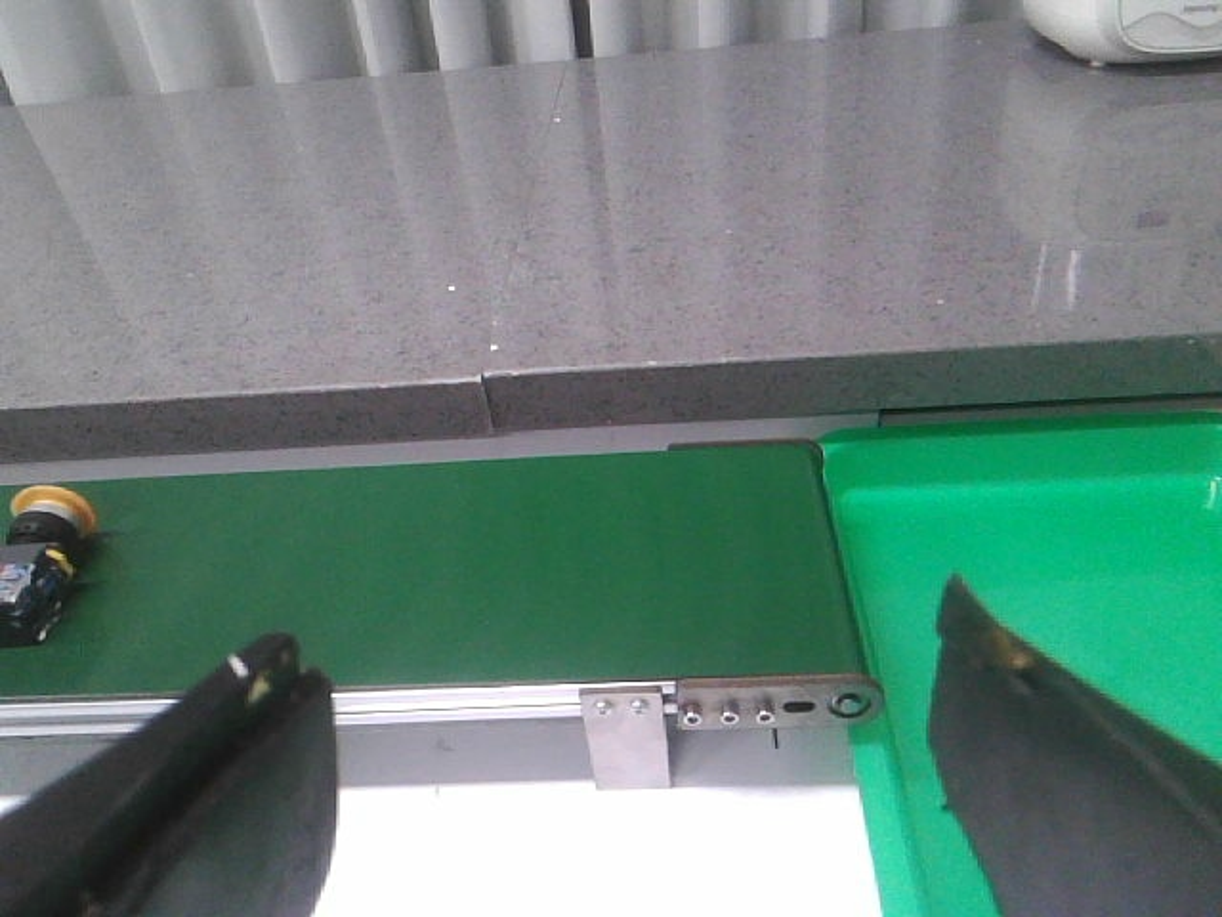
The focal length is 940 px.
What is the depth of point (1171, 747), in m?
0.082
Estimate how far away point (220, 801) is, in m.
0.089
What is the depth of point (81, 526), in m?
0.475
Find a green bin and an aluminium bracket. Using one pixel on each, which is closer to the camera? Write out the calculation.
Green bin: at (1033, 537), depth ≈ 51.6 cm
Aluminium bracket: at (629, 734), depth ≈ 39.6 cm
Comparison: 39.6 < 51.6
Closer to the camera: aluminium bracket
